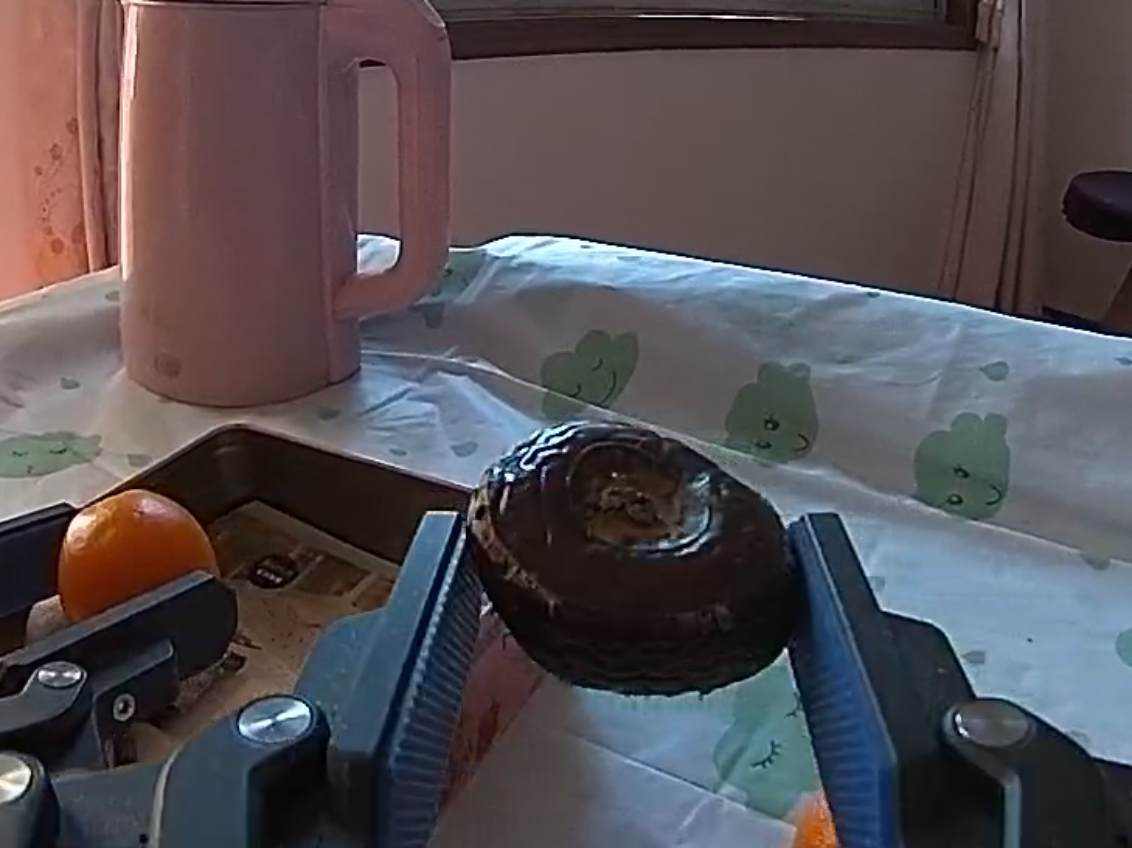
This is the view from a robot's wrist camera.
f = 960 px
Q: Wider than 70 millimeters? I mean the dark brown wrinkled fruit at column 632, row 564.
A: no
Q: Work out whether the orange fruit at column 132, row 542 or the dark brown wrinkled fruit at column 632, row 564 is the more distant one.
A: the orange fruit
